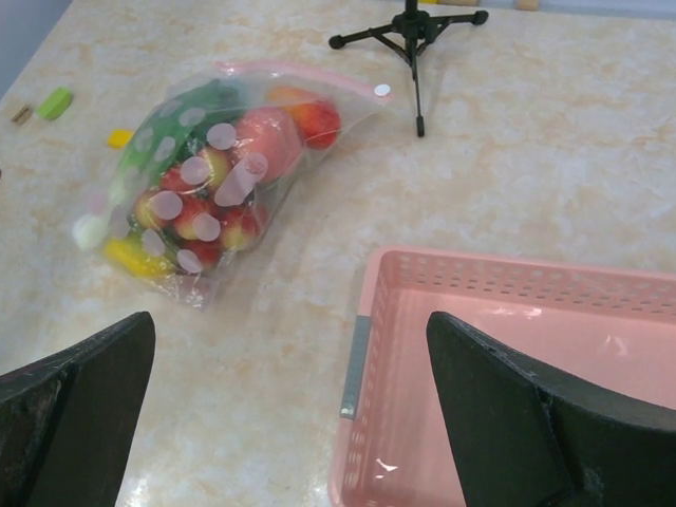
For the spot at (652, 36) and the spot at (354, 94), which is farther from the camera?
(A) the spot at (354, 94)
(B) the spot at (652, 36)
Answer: B
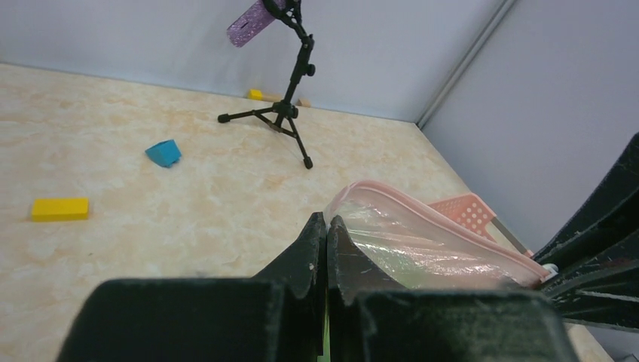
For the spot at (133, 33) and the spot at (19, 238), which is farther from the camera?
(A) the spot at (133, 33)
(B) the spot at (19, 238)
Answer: A
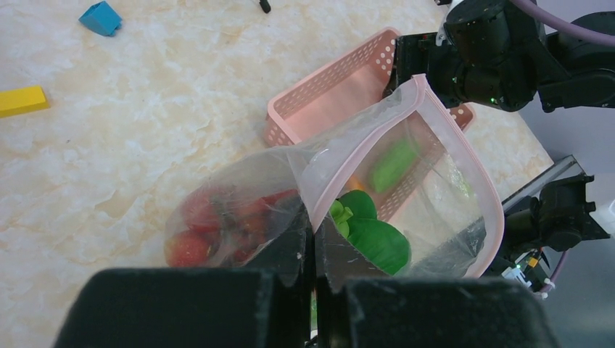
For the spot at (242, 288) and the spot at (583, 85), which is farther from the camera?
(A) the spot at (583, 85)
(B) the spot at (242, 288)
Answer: A
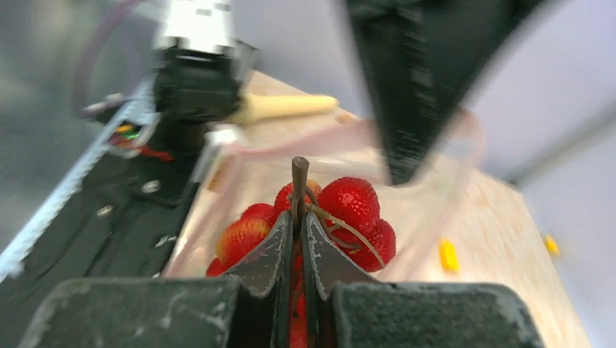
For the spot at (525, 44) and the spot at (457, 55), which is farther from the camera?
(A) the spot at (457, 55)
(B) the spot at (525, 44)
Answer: B
